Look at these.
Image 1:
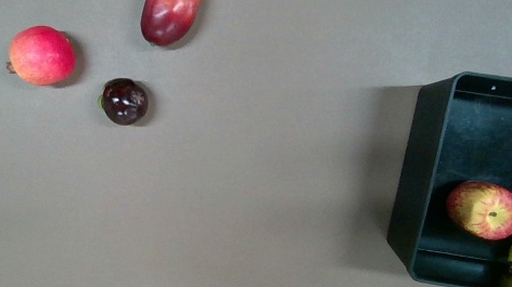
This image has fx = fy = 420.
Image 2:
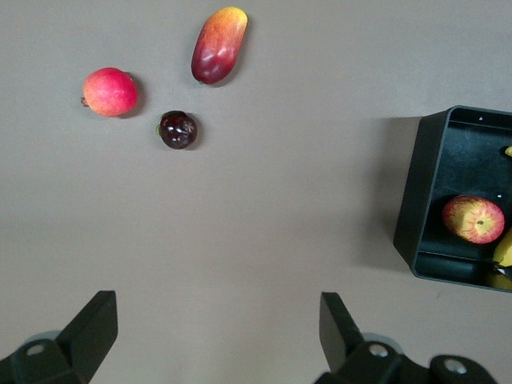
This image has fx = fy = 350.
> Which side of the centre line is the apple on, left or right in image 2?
right
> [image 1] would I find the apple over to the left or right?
right
